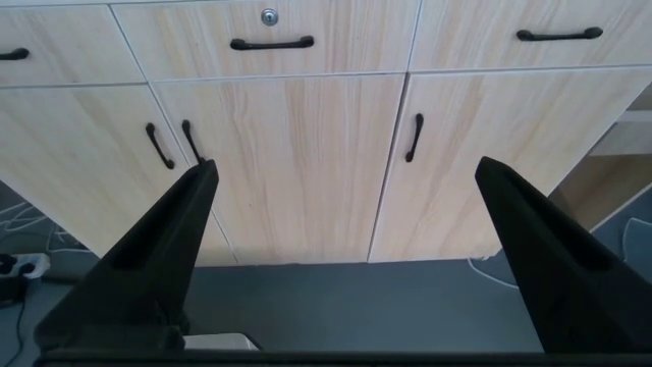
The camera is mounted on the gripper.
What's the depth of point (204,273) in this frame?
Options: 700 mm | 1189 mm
1189 mm

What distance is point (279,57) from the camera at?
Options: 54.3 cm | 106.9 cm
54.3 cm

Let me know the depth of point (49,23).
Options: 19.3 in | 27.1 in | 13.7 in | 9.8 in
19.3 in

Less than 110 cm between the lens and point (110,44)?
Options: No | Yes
Yes

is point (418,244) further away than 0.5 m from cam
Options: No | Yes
Yes

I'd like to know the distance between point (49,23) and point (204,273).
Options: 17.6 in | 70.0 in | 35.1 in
35.1 in

